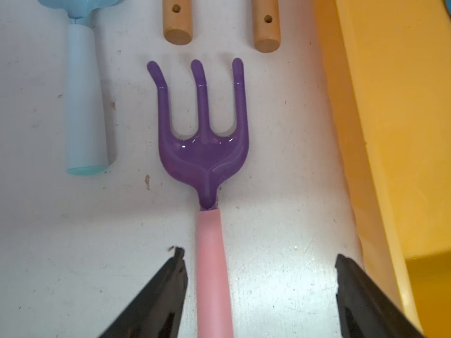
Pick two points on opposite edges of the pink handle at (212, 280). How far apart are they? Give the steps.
True span ~ 2.3 cm
Opposite edges: (196, 282), (228, 280)
Span in the image = sqrt((228 - 196)**2 + (282 - 280)**2) = 32 px
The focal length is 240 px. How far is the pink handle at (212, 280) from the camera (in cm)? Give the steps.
Distance from the camera = focal length * true span / span in the image = 240 * 2.3 / 32 = 17.2 cm
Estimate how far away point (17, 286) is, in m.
0.165
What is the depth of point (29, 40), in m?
0.184
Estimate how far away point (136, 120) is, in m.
0.189
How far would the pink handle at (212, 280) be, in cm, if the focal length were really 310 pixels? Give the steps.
Distance from the camera = focal length * true span / span in the image = 310 * 2.3 / 32 = 22.3 cm
